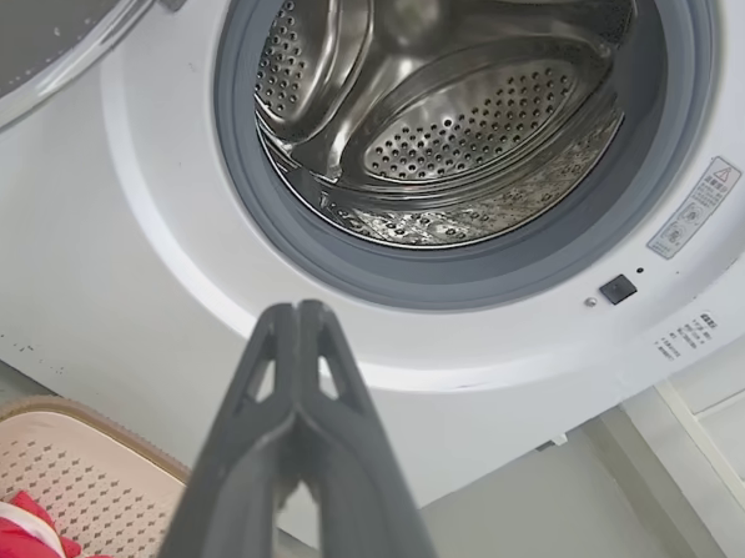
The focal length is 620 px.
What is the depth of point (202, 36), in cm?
42.1
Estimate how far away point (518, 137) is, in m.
0.822
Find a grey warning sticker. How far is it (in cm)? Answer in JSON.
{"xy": [714, 185], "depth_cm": 44.4}
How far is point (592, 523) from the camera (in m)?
1.388
